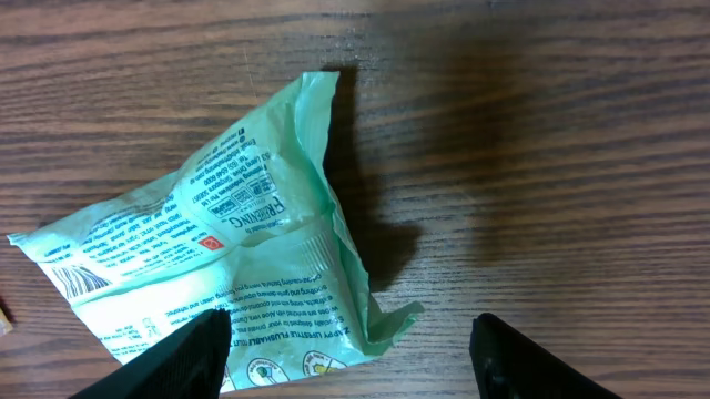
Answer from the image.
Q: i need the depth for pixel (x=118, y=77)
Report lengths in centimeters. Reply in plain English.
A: Pixel (x=118, y=77) lies at roughly 10.5cm from the camera.
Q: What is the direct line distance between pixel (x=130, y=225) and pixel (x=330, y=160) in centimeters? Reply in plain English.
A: The distance of pixel (x=130, y=225) from pixel (x=330, y=160) is about 6.2cm.
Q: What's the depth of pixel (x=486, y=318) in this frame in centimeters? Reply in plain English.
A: The distance between the lens and pixel (x=486, y=318) is 8.7cm.
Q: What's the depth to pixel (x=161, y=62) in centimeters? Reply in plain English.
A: The depth of pixel (x=161, y=62) is 10.1cm.
